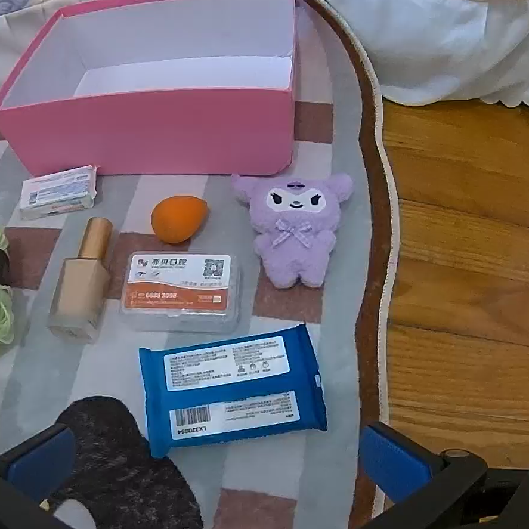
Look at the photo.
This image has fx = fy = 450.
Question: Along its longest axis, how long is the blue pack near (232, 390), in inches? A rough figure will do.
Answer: ~5 in

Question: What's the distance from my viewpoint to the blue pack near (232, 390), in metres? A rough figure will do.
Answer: ~0.31 m

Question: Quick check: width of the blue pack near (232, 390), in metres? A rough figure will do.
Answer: ~0.07 m

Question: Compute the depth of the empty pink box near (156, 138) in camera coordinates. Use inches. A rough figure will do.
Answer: ~15 in

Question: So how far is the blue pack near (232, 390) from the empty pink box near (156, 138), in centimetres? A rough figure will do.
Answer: ~23 cm

